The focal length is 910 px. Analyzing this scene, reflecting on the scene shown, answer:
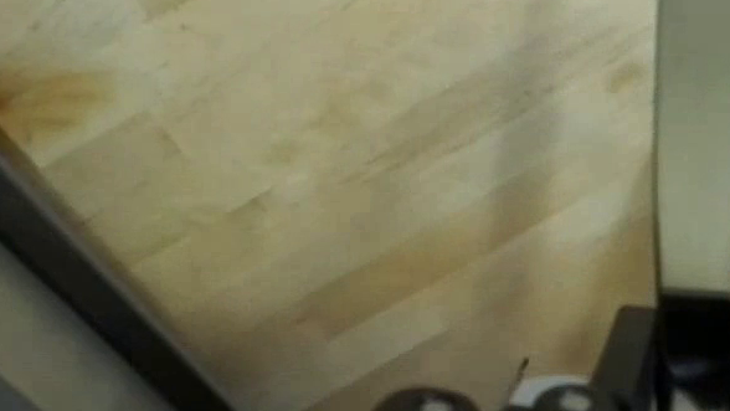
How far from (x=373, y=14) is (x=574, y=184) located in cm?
10.5

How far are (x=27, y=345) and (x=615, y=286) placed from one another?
0.232 meters

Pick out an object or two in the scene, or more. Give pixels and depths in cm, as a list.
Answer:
- knife (714,65): 13.7 cm

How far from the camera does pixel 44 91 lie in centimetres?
32.0

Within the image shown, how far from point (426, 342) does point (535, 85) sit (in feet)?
0.392

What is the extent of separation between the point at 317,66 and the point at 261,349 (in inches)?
4.72

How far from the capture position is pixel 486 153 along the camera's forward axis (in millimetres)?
347

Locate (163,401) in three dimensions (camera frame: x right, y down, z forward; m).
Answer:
(-0.065, 0.065, 0.310)

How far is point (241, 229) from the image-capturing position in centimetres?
35.0

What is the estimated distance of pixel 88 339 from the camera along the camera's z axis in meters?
0.291

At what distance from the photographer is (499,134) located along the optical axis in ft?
1.128

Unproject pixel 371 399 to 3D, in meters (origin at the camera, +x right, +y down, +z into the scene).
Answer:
(0.003, 0.084, 0.394)

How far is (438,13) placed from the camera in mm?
320

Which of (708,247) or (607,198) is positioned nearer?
(708,247)

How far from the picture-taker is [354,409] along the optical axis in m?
0.395

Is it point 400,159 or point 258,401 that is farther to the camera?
point 258,401

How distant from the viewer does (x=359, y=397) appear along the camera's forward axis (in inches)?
15.46

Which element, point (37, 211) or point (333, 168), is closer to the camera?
point (37, 211)
